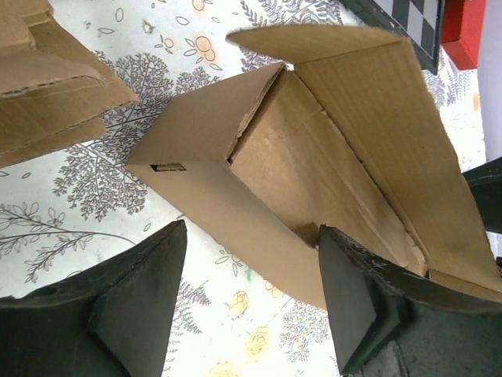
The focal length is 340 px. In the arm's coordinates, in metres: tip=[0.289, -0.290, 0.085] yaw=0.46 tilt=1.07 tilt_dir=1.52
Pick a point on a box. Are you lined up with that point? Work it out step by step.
Box: at (280, 152)
Where the gripper would land if it went straight down: (172, 222)
Error right in the image ≈ -0.004 m
Error up in the image ≈ 0.034 m
Image right, in the arm's axes = (cos(yaw), sin(yaw)) = (cos(0.46), sin(0.46)) = (0.896, 0.444)
Image up, in the arm's axes = (-sin(yaw), cos(yaw)) = (-0.444, 0.896)
Move = error right * image right + error up * image up = -0.004 * (0.896, 0.444) + 0.034 * (-0.444, 0.896) = (-0.019, 0.029) m
New position = tip + move = (0.289, -0.290) + (-0.019, 0.029) = (0.270, -0.261) m
Length of the move = sqrt((-0.019)^2 + 0.029^2) = 0.035 m
Lined up (within 0.02 m)? 0.035 >= 0.02, so no
